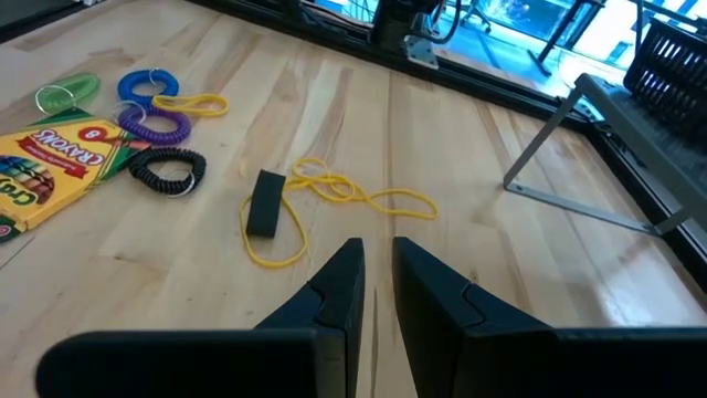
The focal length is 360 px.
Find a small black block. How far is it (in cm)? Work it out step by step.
Location: (265, 205)
Edge pixels: (250, 201), (280, 207)
Apparent size = √((280 − 250)² + (207 − 201)²) = 31 px
True size ≈ 2.1 cm
Distance from the camera = focal length × true size / apparent size = 360 × 2.1 / 31 = 24.4 cm
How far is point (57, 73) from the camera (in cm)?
31.2
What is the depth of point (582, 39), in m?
3.882
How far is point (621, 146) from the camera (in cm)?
54.0
